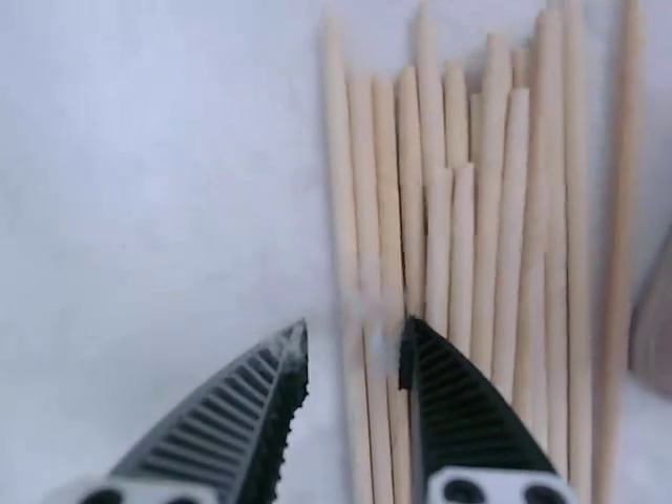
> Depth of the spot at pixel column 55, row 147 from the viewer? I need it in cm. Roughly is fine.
12 cm
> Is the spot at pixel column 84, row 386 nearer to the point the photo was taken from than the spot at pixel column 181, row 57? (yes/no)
no
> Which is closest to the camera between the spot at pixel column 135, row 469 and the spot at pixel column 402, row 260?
the spot at pixel column 135, row 469
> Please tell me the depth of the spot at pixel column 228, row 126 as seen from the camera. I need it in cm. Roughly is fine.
12 cm
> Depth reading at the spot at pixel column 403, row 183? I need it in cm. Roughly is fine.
12 cm
